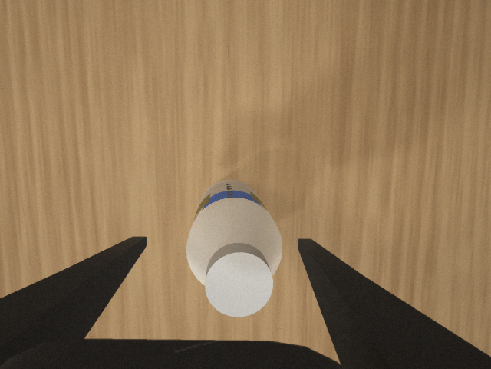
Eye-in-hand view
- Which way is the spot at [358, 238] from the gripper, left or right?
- right
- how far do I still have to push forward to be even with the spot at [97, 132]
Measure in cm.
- approx. 11.8 cm
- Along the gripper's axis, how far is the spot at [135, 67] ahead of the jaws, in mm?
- approx. 121 mm
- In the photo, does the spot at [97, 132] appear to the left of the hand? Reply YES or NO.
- YES
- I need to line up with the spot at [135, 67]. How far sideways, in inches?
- left 3.1 in
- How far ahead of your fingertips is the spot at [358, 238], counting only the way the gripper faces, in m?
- approx. 0.132 m
